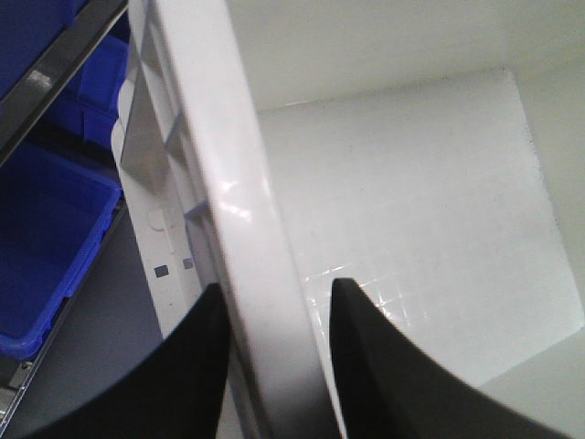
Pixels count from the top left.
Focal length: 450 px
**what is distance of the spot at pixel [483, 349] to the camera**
36.6 centimeters

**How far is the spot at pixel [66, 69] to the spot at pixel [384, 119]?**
34.8 centimeters

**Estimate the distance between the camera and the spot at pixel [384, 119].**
37.8 centimeters

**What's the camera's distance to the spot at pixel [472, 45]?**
34.5 centimeters

